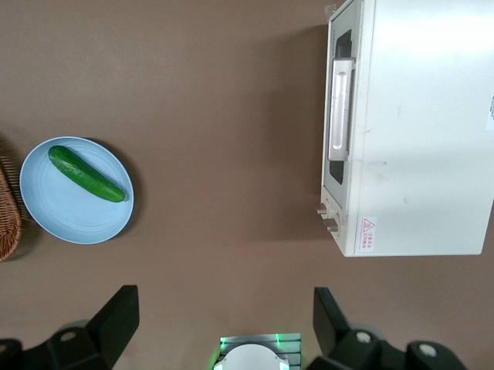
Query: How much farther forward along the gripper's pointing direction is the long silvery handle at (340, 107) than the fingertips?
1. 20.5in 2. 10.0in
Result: 2. 10.0in
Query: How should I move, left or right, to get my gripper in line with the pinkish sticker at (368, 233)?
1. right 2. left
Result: 1. right
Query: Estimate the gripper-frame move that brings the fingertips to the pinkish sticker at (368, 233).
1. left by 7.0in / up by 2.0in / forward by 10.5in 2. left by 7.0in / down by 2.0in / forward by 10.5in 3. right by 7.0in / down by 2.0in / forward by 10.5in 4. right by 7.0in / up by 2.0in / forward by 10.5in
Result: 3. right by 7.0in / down by 2.0in / forward by 10.5in
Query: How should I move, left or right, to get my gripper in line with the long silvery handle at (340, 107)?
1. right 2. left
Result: 1. right
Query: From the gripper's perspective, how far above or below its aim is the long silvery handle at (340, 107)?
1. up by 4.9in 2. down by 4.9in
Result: 1. up by 4.9in
